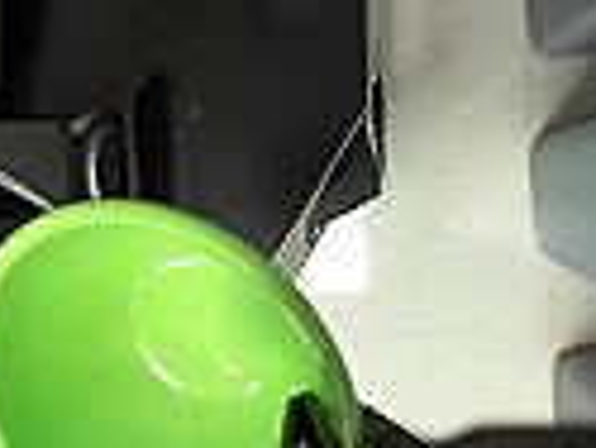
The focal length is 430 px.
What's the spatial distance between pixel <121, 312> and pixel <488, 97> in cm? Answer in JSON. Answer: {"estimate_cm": 67.0}
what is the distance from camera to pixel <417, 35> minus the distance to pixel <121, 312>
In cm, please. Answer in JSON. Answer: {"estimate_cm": 52.4}
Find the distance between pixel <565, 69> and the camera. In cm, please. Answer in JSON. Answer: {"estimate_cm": 66.6}
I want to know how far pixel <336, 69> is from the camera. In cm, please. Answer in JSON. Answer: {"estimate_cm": 41.4}
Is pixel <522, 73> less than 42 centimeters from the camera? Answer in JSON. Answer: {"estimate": false}
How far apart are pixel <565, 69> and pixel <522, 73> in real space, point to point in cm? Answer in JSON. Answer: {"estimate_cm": 5.7}
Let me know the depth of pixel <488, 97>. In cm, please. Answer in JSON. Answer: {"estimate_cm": 68.2}
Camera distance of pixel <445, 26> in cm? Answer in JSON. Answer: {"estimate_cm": 68.1}
